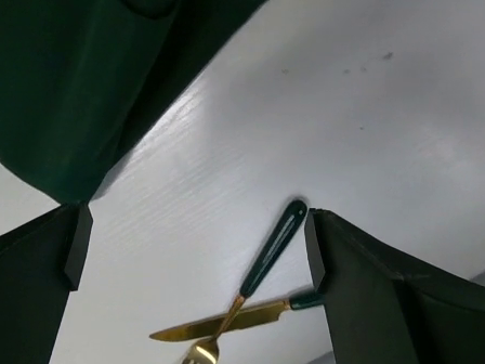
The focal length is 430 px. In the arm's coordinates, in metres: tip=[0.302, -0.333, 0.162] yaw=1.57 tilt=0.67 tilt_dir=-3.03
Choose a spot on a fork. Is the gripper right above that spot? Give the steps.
Fork: pixel (201, 359)
Going straight down, the gripper lands at: (223, 146)
Error right in the image ≈ -0.016 m
Error up in the image ≈ -0.174 m
Image right, in the arm's axes = (cos(yaw), sin(yaw)) = (cos(1.57), sin(1.57)) = (0.001, 1.000)
Image up, in the arm's axes = (-sin(yaw), cos(yaw)) = (-1.000, 0.001)
Move = error right × image right + error up × image up = -0.016 × (0.001, 1.000) + (-0.174) × (-1.000, 0.001) = (0.174, -0.016) m
Target = tip + move = (0.302, -0.333) + (0.174, -0.016) = (0.476, -0.349) m
Distance to move = √(0.174² + (-0.016)²) = 0.175 m
Lined up (within 0.02 m)? 0.175 ≥ 0.02, so no
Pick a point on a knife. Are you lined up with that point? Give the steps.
Knife: pixel (261, 313)
Going straight down, the gripper lands at: (223, 146)
Error right in the image ≈ 0.030 m
Error up in the image ≈ -0.128 m
Image right, in the arm's axes = (cos(yaw), sin(yaw)) = (cos(1.57), sin(1.57)) = (0.001, 1.000)
Image up, in the arm's axes = (-sin(yaw), cos(yaw)) = (-1.000, 0.001)
Move = error right × image right + error up × image up = 0.030 × (0.001, 1.000) + (-0.128) × (-1.000, 0.001) = (0.128, 0.030) m
Target = tip + move = (0.302, -0.333) + (0.128, 0.030) = (0.430, -0.303) m
Distance to move = √(0.128² + 0.030²) = 0.131 m
Lined up (within 0.02 m)? 0.131 ≥ 0.02, so no
